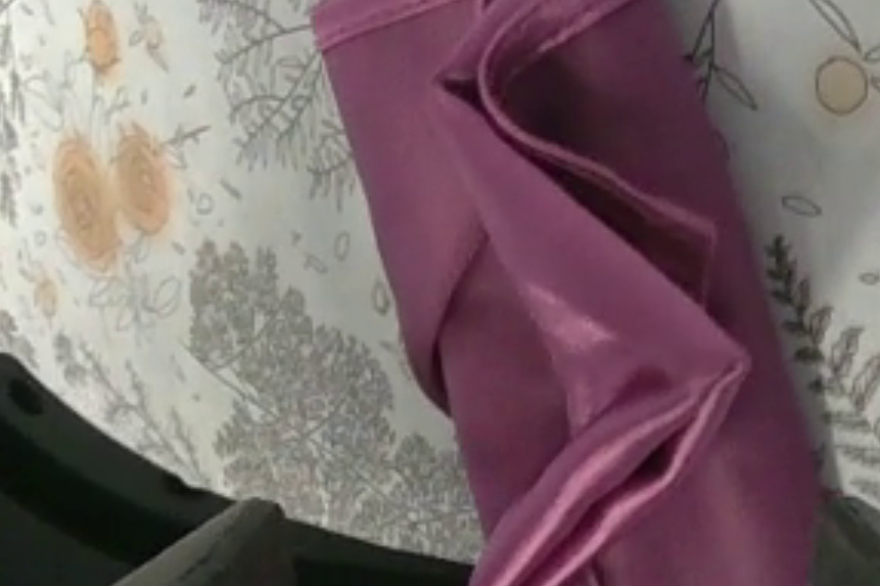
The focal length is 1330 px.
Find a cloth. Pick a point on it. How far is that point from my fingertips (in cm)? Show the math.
Where the fingertips would meet: pixel (548, 522), depth: about 14.9 cm
Cloth: pixel (538, 151), depth: about 17.9 cm
Forward = object depth - fingertip depth = 17.9 - 14.9 = 3.0 cm
Right of the fingertips: about -0.2 cm
Down from the fingertips: about -4.6 cm
Total distance = sqrt(forward^2 + right^2 + down^2) = sqrt(3.0^2 + (-0.2)^2 + (-4.6)^2) = 5.5 cm
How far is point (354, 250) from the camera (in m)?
0.29
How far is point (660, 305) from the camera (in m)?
0.18
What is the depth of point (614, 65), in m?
0.19
